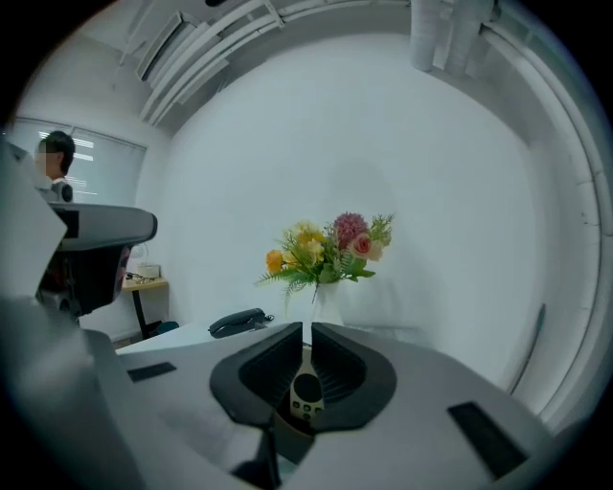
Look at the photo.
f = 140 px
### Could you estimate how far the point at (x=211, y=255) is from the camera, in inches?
About 29.9 inches

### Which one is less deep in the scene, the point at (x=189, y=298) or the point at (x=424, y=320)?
The point at (x=424, y=320)

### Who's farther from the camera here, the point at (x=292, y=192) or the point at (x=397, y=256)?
The point at (x=292, y=192)

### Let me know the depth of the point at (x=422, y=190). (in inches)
About 15.4 inches

